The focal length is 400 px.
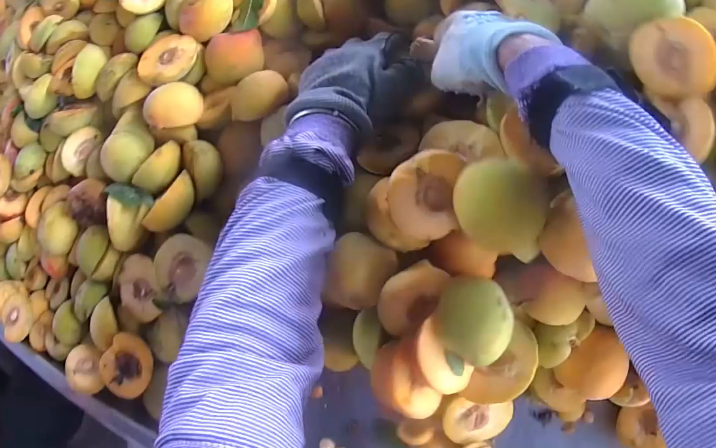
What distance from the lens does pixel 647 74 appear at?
0.711 feet

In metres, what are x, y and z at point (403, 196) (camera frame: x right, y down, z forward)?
(0.031, -0.018, 0.273)

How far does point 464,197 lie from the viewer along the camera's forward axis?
253 mm

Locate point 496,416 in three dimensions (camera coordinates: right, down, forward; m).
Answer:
(0.114, 0.160, 0.295)

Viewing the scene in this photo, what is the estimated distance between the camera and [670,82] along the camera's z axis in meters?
0.204

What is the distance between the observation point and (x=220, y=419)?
0.160 meters

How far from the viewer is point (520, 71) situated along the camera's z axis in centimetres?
22.0

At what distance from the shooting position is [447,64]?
0.289m

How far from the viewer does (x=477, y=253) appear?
11.22 inches

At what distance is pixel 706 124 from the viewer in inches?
7.31

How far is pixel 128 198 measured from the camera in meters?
0.368

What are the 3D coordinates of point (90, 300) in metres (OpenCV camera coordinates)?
(-0.313, 0.071, 0.384)
